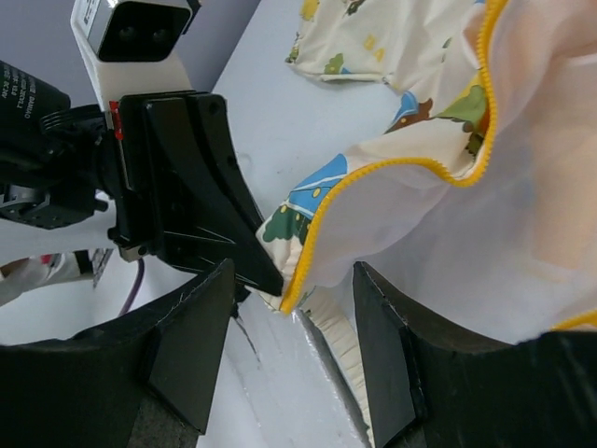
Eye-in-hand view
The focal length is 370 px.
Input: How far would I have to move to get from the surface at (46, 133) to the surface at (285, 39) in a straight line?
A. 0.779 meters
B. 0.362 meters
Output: B.
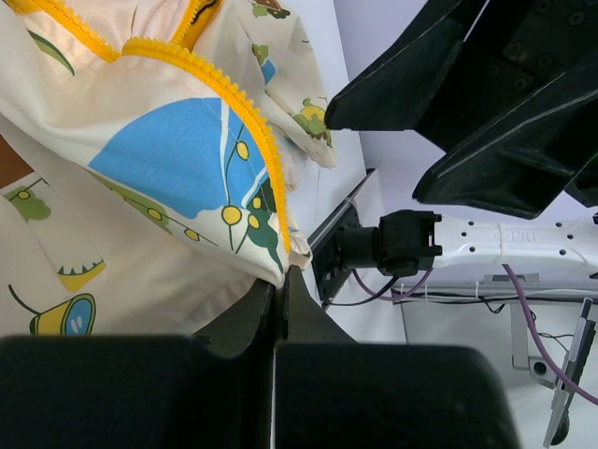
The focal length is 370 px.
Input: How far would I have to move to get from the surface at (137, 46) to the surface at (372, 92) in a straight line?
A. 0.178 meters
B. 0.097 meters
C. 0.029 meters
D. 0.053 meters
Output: B.
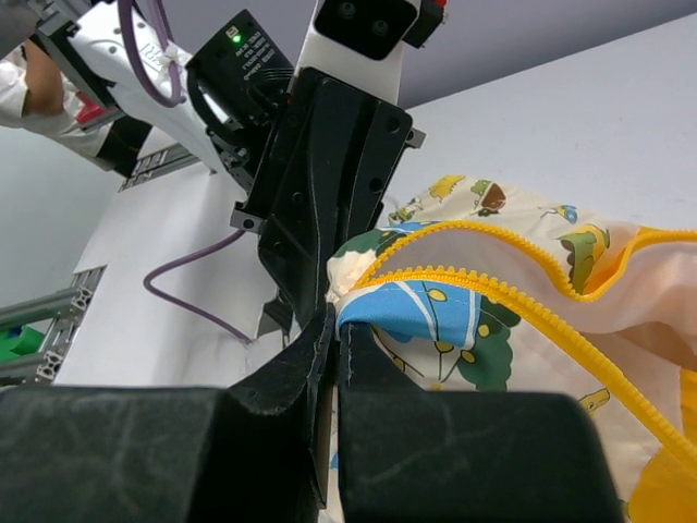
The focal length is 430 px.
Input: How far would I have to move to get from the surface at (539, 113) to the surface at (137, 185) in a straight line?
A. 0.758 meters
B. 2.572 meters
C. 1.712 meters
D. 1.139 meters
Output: A.
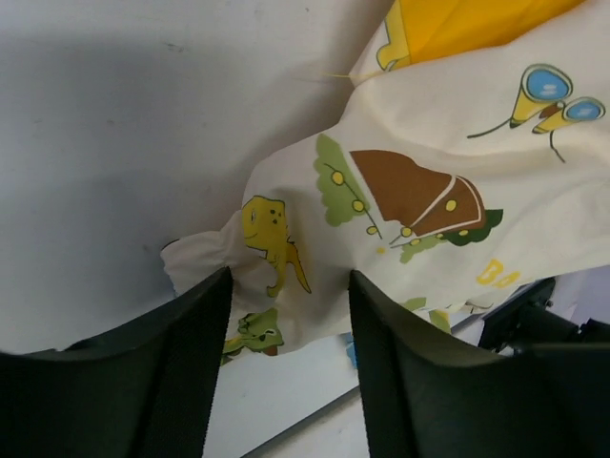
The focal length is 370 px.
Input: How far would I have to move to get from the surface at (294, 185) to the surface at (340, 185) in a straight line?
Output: 0.016 meters
